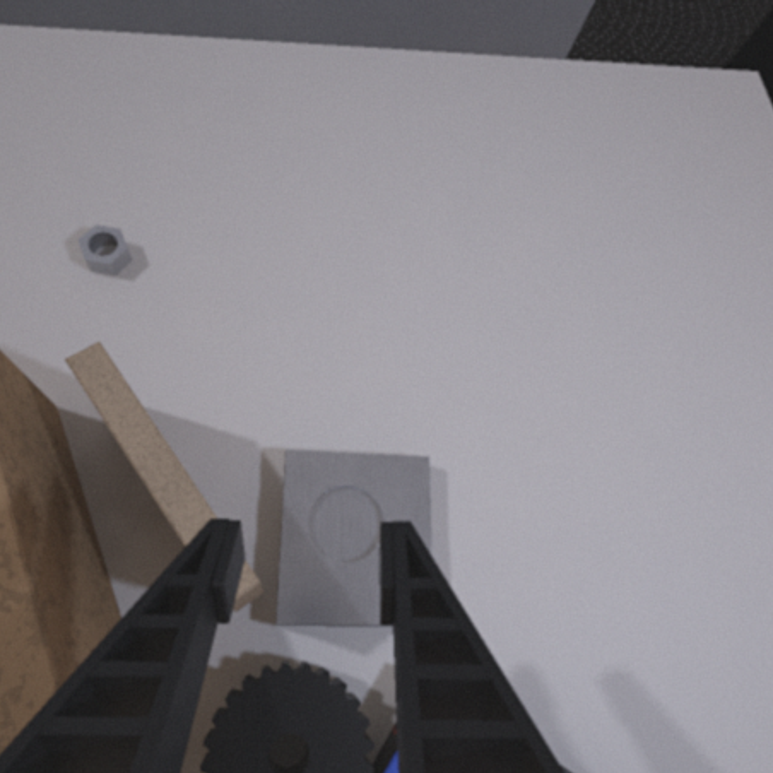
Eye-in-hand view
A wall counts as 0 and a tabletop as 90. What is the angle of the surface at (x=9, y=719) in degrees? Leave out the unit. 90
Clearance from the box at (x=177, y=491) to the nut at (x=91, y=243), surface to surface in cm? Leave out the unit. 6.6
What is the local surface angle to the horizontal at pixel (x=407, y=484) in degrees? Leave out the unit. 0
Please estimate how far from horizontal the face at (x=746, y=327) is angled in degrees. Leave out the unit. 0
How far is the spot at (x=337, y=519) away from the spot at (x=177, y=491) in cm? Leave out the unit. 7.7
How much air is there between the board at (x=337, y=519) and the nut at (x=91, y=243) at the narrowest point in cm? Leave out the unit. 11.8
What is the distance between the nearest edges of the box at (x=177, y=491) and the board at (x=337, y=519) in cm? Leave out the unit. 0.5
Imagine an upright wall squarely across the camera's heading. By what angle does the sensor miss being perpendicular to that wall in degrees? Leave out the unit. 24
